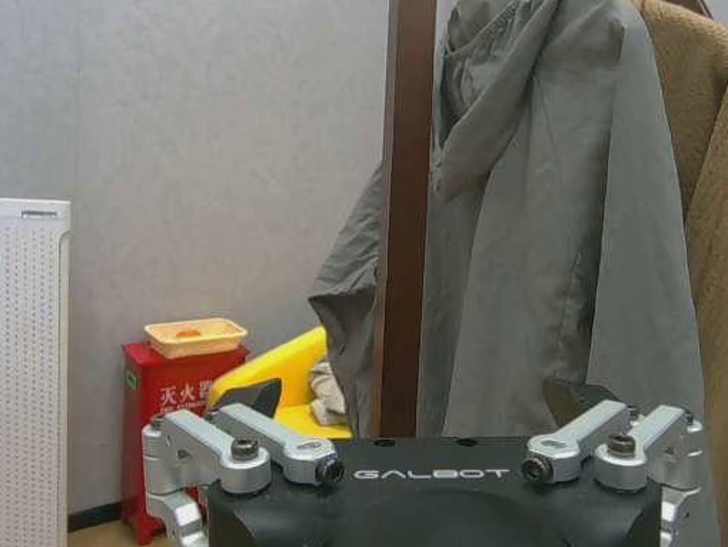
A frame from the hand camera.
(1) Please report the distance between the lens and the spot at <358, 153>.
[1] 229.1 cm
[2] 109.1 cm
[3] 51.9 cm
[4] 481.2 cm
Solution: [1] 229.1 cm
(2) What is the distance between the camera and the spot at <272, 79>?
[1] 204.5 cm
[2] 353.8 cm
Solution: [1] 204.5 cm
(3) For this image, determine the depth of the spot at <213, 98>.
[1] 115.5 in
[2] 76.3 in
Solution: [2] 76.3 in
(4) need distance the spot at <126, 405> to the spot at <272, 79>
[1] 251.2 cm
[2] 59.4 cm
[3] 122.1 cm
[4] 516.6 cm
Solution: [3] 122.1 cm
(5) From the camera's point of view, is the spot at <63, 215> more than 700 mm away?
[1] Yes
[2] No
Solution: [1] Yes
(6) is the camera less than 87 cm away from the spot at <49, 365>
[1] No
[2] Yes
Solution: [1] No
